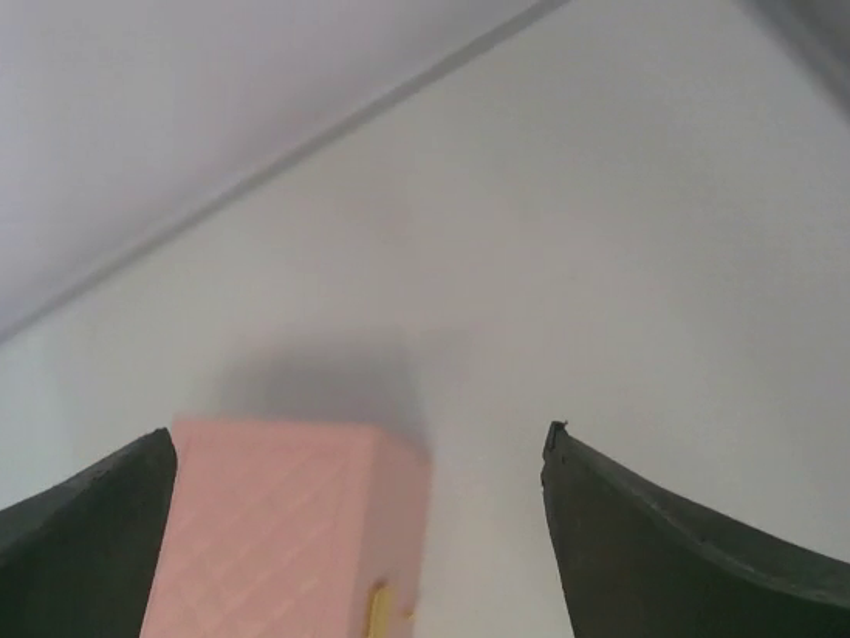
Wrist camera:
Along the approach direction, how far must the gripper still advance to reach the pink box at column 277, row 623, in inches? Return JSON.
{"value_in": 2.2}
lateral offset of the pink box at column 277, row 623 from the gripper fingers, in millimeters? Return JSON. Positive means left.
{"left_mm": 51}
